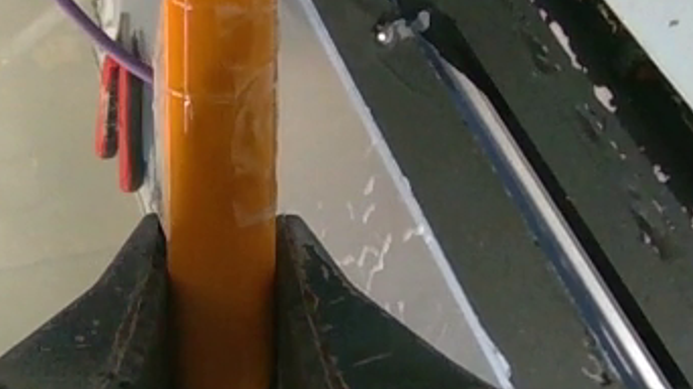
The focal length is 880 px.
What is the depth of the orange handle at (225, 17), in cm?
11.9
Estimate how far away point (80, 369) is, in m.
0.081
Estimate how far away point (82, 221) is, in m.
1.648
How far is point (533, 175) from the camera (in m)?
0.318
